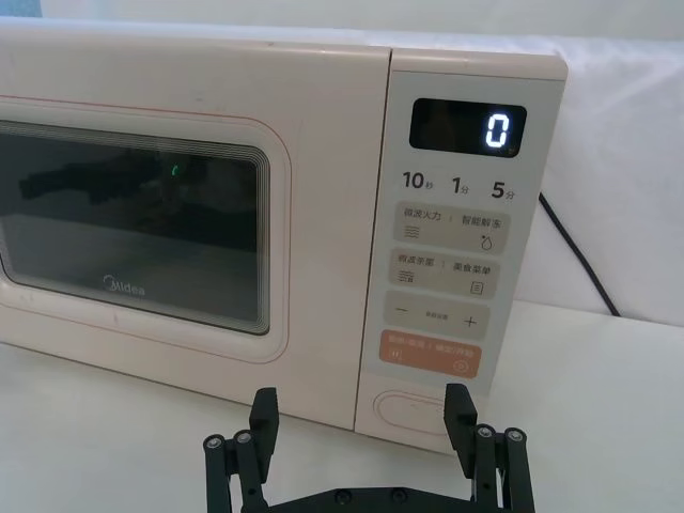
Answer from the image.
| front-most of point (359, 400), point (612, 286) | point (359, 400) |
| point (655, 186)/point (414, 96) farther from lens | point (655, 186) |
| deeper object, point (542, 98) vs point (224, 372) | point (224, 372) |
| range point (162, 293) to point (414, 96) (metres) | 0.21 |
| point (162, 293) z-depth (metres) | 0.30 |
| point-to-point distance point (612, 286)–point (224, 372) (metres) | 0.45 |
